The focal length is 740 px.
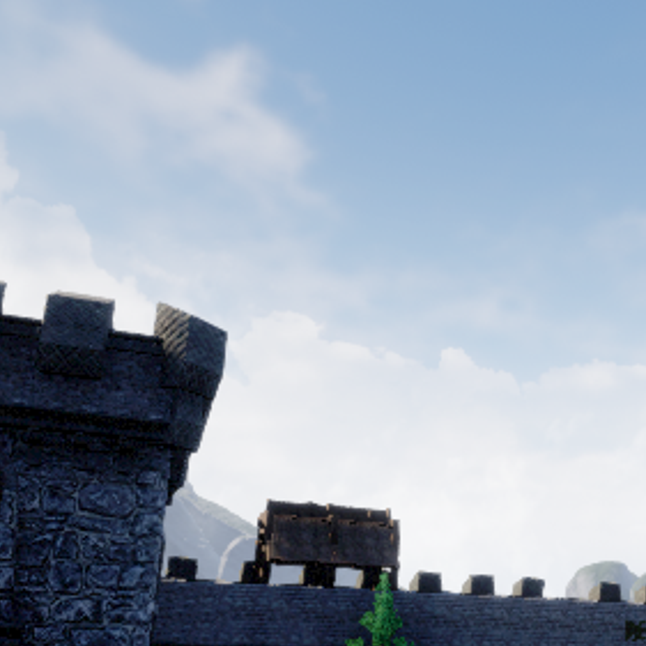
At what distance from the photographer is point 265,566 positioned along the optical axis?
32.0 metres

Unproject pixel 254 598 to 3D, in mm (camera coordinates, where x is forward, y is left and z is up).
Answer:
(30642, 2870, -11968)

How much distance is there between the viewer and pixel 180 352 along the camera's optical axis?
18.6 meters

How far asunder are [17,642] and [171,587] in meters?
14.5

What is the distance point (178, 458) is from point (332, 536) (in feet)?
51.0

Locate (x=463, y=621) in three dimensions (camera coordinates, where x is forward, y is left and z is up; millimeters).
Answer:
(32003, -6539, -14000)

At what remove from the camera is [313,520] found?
34.1 m

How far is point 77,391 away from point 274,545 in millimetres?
16564

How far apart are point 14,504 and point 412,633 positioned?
20.3 m

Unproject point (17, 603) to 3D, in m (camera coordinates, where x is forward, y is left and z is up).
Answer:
(16.92, 6.86, -6.51)

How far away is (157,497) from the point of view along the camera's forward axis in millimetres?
18334

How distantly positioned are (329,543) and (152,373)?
1729 cm

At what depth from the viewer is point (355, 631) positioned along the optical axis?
30988mm

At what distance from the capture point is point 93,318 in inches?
724

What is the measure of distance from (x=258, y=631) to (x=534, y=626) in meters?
13.1

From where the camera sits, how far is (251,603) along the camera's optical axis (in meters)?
30.6

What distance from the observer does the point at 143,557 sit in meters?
17.8

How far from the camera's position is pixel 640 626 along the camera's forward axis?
33606mm
